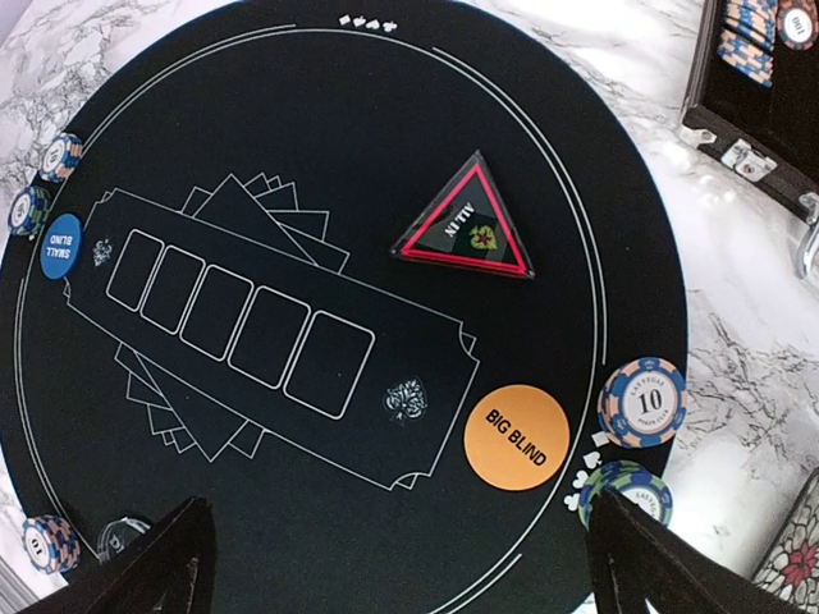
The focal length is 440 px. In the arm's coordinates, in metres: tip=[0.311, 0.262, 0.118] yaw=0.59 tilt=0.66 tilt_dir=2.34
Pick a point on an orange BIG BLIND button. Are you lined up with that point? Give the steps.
Orange BIG BLIND button: at (516, 435)
Going straight down, the gripper lands at: (433, 459)
Offset right in the picture ≈ 0.038 m
Offset up in the picture ≈ 0.010 m
Picture right, in the arm's axes = (cos(yaw), sin(yaw)) = (cos(0.59), sin(0.59)) = (0.831, 0.556)
Picture up, in the arm's axes = (-sin(yaw), cos(yaw)) = (-0.556, 0.831)
Move = offset right × picture right + offset up × picture up = 0.038 × (0.831, 0.556) + 0.010 × (-0.556, 0.831) = (0.026, 0.029) m
Target = tip + move = (0.311, 0.262) + (0.026, 0.029) = (0.337, 0.291) m
Length of the move = √(0.026² + 0.029²) = 0.039 m
Lined up (within 0.02 m)? 0.039 ≥ 0.02, so no
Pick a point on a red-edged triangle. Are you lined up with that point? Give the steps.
Red-edged triangle: at (465, 230)
Going straight down, the gripper lands at: (433, 459)
Offset right in the picture ≈ 0.019 m
Offset up in the picture ≈ 0.107 m
Picture right, in the arm's axes = (cos(yaw), sin(yaw)) = (cos(0.59), sin(0.59)) = (0.831, 0.556)
Picture up, in the arm's axes = (-sin(yaw), cos(yaw)) = (-0.556, 0.831)
Move = offset right × picture right + offset up × picture up = 0.019 × (0.831, 0.556) + 0.107 × (-0.556, 0.831) = (-0.044, 0.099) m
Target = tip + move = (0.311, 0.262) + (-0.044, 0.099) = (0.267, 0.361) m
Length of the move = √((-0.044)² + 0.099²) = 0.108 m
Lined up (within 0.02 m)? 0.108 ≥ 0.02, so no
